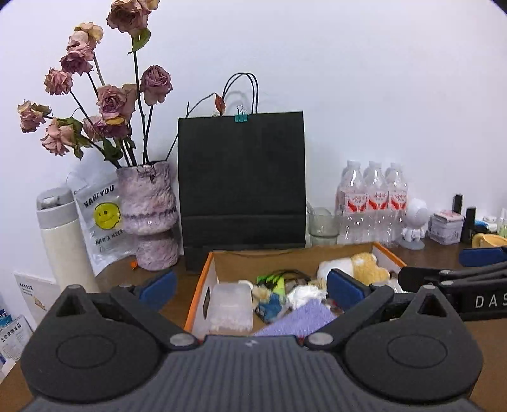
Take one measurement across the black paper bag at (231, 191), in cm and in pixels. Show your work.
Physical size: about 24.7 cm
Edges: (179, 194), (305, 188)
Apparent size = sqrt((305 - 179)^2 + (194 - 188)^2) = 126 px
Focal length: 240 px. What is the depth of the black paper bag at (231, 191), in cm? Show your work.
Distance from the camera = focal length * physical size / apparent size = 240 * 24.7 / 126 = 47.0 cm
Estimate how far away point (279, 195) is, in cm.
45.5
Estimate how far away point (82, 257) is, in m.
0.26
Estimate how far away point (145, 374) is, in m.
0.04
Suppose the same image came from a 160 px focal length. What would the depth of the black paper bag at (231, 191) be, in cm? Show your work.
Distance from the camera = focal length * physical size / apparent size = 160 * 24.7 / 126 = 31.4 cm
